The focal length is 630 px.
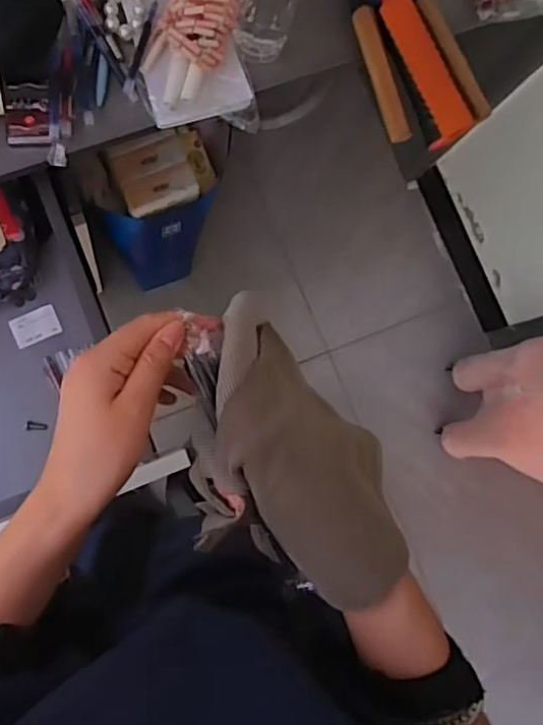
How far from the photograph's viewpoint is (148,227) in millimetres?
1132

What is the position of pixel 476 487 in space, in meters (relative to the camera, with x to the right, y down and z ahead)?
(0.455, 0.283, 1.529)

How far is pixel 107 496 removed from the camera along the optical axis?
0.322 metres

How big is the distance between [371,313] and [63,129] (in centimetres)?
100.7

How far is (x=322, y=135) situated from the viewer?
4.860 ft

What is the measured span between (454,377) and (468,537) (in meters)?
0.378

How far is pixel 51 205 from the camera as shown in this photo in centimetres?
70.3

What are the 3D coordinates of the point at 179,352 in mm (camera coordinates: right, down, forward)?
(-54, -6, 359)

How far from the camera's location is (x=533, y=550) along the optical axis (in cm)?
152.5

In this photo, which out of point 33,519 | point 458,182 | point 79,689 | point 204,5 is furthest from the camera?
point 458,182

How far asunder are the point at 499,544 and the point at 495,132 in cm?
90.0

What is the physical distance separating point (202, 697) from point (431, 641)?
0.431ft

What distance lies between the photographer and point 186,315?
0.355 m

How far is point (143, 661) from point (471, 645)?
146.1cm

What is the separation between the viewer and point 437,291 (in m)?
1.551

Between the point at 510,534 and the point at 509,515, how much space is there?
0.044 metres

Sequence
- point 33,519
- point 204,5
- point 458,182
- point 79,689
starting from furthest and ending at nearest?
point 458,182, point 204,5, point 33,519, point 79,689

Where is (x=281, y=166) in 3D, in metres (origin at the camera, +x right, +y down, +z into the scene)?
(0.015, -0.453, 1.463)

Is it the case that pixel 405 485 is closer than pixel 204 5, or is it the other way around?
pixel 204 5

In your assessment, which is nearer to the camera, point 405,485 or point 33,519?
point 33,519

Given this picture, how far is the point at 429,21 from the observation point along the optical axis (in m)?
0.701

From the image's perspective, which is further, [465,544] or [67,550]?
[465,544]

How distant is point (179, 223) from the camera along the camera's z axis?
3.826ft
